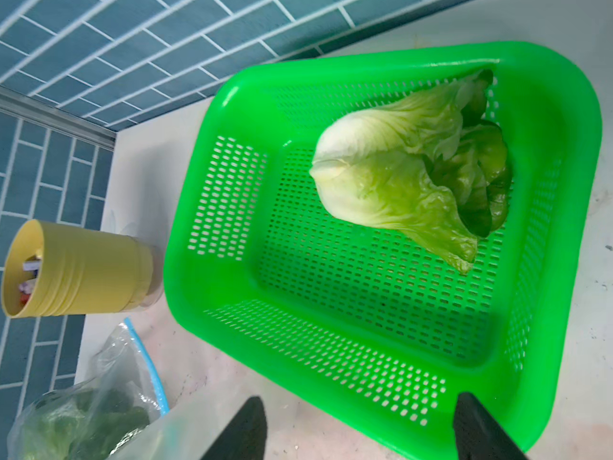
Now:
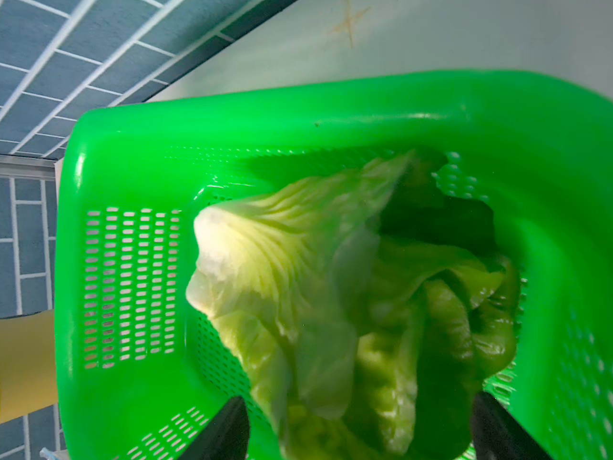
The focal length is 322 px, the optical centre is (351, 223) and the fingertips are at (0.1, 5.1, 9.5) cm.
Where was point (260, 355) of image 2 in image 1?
[395, 162]
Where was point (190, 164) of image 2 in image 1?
[289, 120]
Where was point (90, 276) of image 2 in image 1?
[208, 181]
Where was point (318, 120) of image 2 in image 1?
[420, 65]
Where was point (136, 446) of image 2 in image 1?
[220, 308]
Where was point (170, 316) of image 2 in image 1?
[245, 231]
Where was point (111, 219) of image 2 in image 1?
[228, 146]
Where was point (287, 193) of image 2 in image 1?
[405, 100]
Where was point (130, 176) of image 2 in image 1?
[250, 118]
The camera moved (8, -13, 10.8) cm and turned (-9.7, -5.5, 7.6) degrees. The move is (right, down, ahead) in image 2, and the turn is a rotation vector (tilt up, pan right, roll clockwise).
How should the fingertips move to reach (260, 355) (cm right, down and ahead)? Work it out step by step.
Same point in image 1: (395, 162)
Lens distortion: small
Corrected for the turn = (395, 162) rotated by (9.7, 5.5, -7.6) degrees = (417, 94)
Shift in y = 94 - 355 = -261 px
Pixels from centre = 94 - 223 = -129 px
Depth = (focal length * move down - pixels from centre * move ahead) / shift = (322 * (-13) - (-129) * 10.8) / (-261) = (-4186 - (-1393.2)) / (-261) = -2792.8 / (-261) = 10.7 cm
Right of the camera: about -3.0 cm
Down from the camera: about 4.1 cm
From the fingertips = (right, down, depth) - fingertips = (-3.0, 4.1, 10.7) - (0.1, 5.1, 9.5) = (-3.1, -1.0, 1.2) cm
Between the fingers? maybe
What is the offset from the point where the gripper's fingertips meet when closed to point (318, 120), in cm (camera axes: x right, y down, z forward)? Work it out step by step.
Same point in image 1: (420, 65)
Lens distortion: small, but non-square pixels can throw off triangulation
Estimated depth: about 10.3 cm
Right of the camera: about -1.1 cm
Down from the camera: about -3.1 cm
From the fingertips = (right, down, depth) - fingertips = (-1.1, -3.1, 10.3) - (0.1, 5.1, 9.5) = (-1.2, -8.2, 0.8) cm
Between the fingers? no
